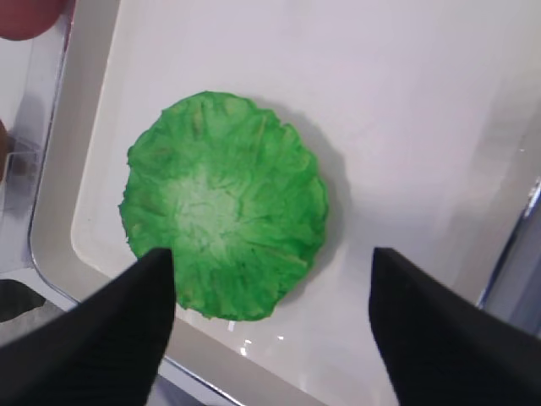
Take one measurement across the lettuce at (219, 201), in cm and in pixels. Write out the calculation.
Physical size ≈ 11.2 cm
Endpoints: (144, 132), (304, 278)
Apparent size = √((304 - 144)² + (278 - 132)²) = 217 px
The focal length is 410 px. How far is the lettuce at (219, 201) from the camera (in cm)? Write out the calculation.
Distance from the camera = focal length × physical size / apparent size = 410 × 11.2 / 217 = 21.2 cm
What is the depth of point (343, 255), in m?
0.217
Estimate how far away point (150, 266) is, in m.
0.103
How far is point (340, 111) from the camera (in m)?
0.208
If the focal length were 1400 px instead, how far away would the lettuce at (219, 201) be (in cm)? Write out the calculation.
Distance from the camera = focal length × physical size / apparent size = 1400 × 11.2 / 217 = 72.3 cm
